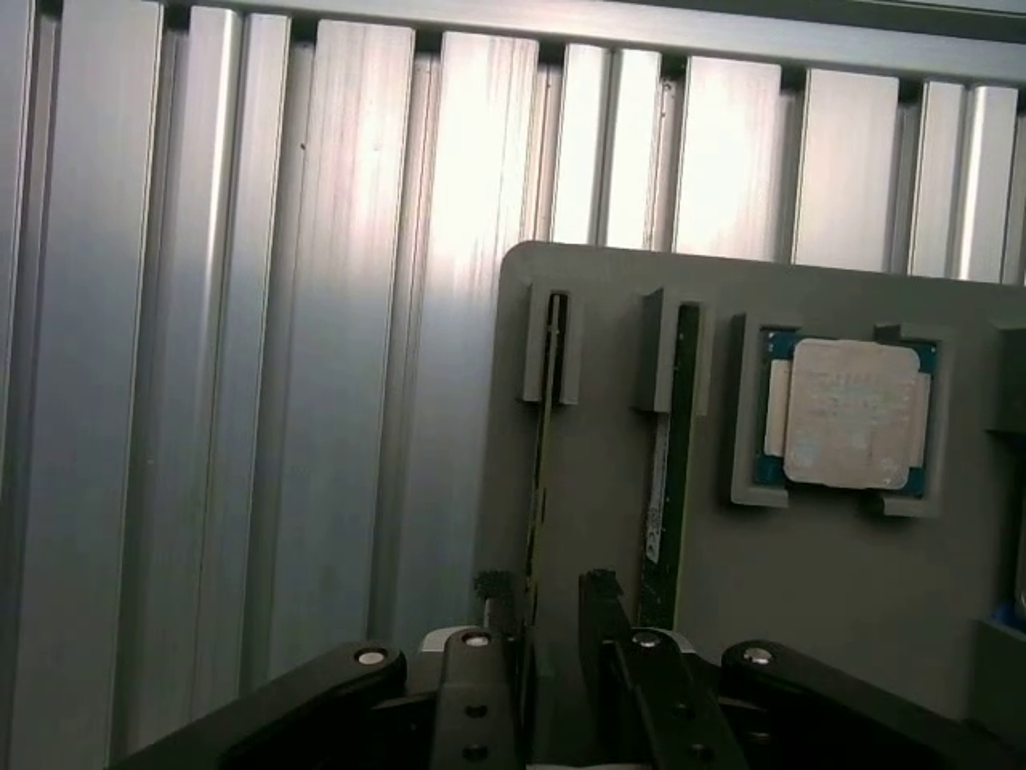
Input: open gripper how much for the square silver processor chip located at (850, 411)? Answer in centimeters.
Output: roughly 3.8 centimeters
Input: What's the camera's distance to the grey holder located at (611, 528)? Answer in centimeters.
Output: roughly 19.6 centimeters
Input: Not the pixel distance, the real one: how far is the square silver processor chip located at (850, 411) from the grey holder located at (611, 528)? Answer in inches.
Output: roughly 3.1 inches
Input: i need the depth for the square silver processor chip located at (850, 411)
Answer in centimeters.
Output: roughly 18.5 centimeters
